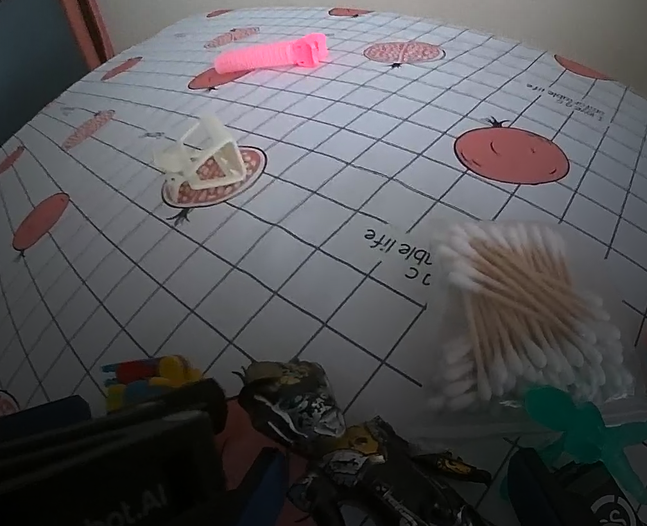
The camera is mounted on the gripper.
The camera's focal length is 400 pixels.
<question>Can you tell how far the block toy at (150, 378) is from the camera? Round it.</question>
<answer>15 cm.</answer>
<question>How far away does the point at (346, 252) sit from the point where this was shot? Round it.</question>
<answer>19 cm.</answer>
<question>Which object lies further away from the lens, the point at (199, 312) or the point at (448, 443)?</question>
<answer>The point at (199, 312).</answer>
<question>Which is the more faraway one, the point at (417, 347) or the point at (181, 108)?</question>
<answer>The point at (181, 108).</answer>
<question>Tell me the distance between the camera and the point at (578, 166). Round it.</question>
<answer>23 cm.</answer>
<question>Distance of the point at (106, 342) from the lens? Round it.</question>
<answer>18 cm.</answer>
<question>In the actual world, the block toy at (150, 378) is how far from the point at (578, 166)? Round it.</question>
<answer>29 cm.</answer>
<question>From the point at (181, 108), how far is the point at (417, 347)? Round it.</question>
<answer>30 cm.</answer>
